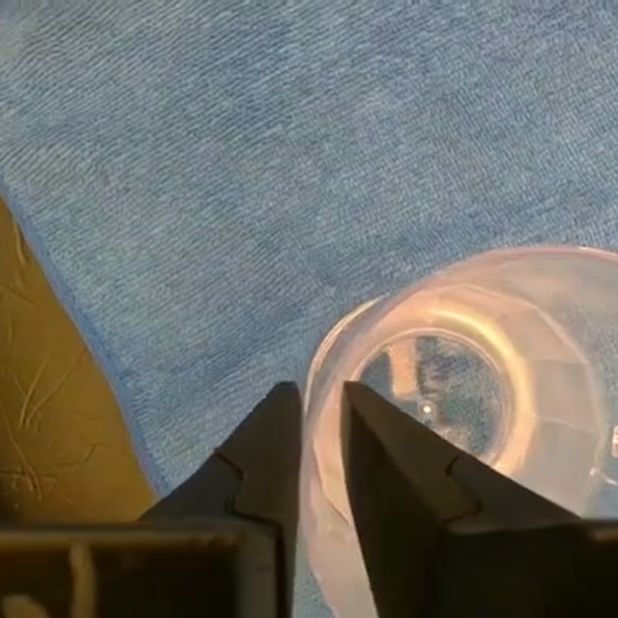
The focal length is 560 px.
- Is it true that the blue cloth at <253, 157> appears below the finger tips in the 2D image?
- No
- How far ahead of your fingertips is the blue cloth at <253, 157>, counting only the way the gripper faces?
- 2.2 inches
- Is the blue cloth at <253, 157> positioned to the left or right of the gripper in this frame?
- Left
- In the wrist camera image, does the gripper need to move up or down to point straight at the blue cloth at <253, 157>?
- Up
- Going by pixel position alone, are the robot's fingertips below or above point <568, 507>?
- Above
